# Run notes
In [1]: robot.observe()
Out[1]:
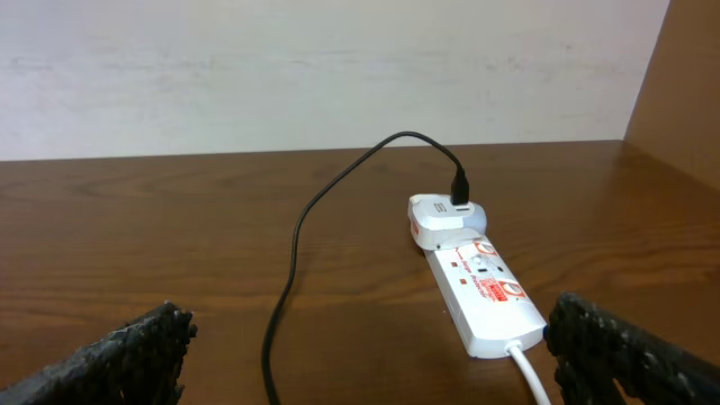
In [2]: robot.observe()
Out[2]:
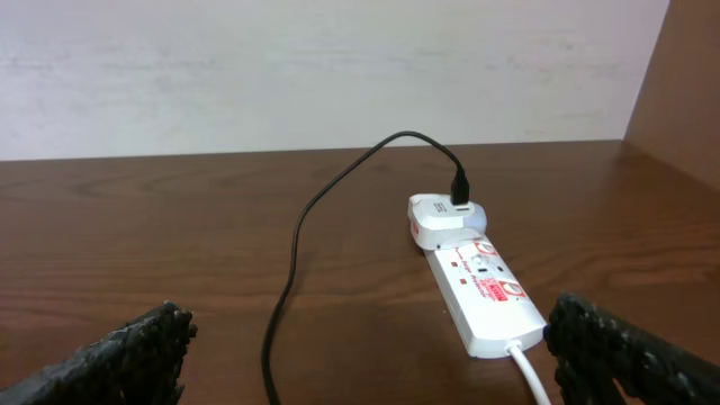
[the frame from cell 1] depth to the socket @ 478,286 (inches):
12
